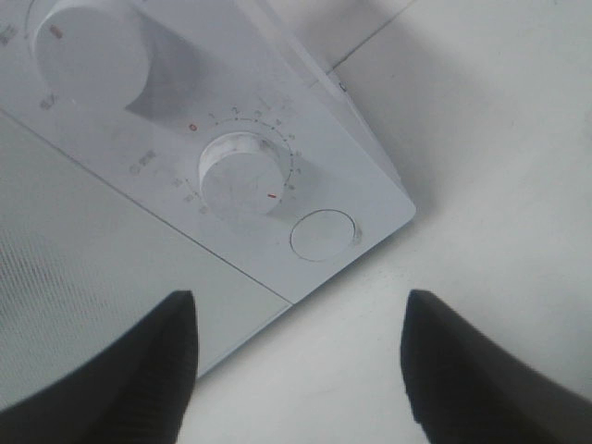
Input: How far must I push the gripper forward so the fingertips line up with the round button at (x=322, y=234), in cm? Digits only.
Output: 12
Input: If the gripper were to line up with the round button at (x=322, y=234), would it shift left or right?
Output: right
